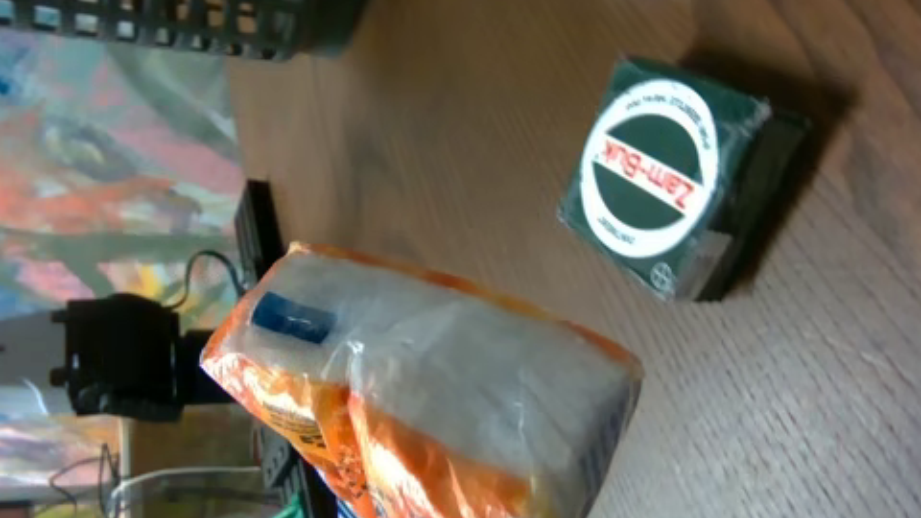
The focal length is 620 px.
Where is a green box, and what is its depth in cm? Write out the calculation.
Pixel: (691, 142)
Edges: (628, 270), (719, 83)
Size in pixels = √((719 − 628)² + (270 − 83)²) = 208 px
Actual size ≈ 6.2 cm
Depth = focal length × actual size / size in pixels = 620 × 6.2 / 208 = 18.5 cm
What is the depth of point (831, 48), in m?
0.177
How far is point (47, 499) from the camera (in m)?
1.623
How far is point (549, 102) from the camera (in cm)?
27.9
